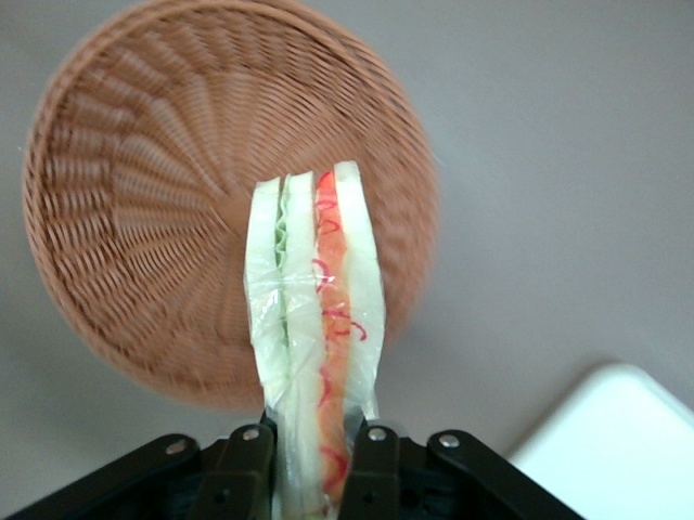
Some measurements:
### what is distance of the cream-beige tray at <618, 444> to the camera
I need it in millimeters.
I'd estimate 368 millimeters.

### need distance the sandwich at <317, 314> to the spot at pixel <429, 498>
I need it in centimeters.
Roughly 6.5 centimeters.

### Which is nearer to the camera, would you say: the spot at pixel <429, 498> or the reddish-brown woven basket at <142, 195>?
The spot at pixel <429, 498> is closer.

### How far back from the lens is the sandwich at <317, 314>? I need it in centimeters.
Roughly 14.3 centimeters.

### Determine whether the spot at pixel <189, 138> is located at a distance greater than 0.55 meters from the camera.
No.

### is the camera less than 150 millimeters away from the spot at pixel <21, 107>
No.

